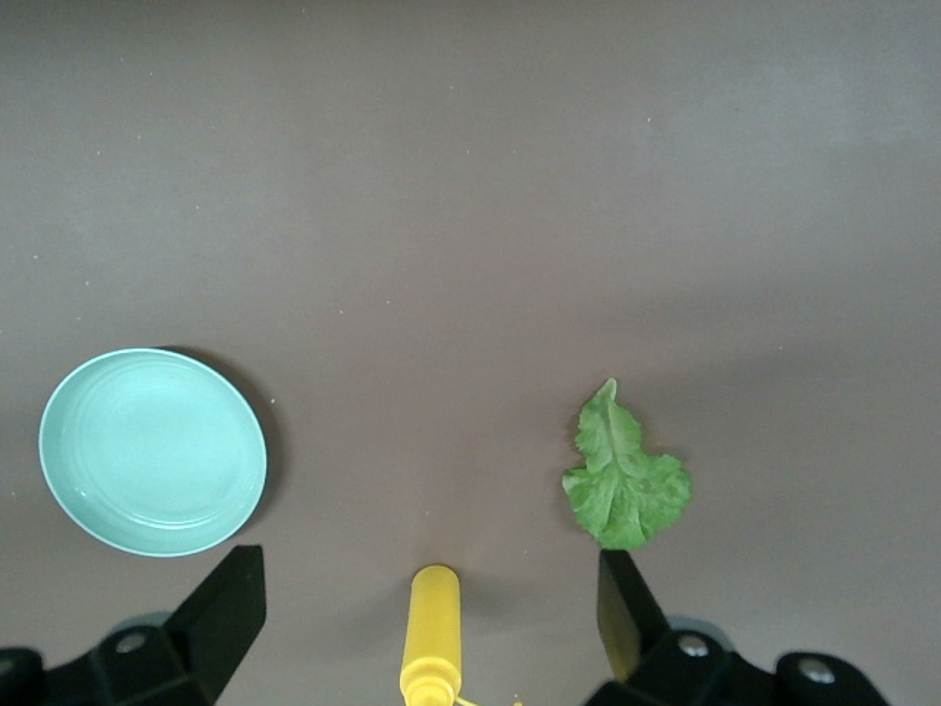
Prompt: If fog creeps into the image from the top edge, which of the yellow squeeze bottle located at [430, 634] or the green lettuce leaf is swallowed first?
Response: the green lettuce leaf

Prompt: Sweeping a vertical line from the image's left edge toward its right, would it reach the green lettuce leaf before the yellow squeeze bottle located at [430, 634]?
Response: no

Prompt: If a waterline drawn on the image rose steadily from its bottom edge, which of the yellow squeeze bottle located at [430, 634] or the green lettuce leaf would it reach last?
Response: the green lettuce leaf

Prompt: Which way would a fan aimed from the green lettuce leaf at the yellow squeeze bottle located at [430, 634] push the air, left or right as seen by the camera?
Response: left

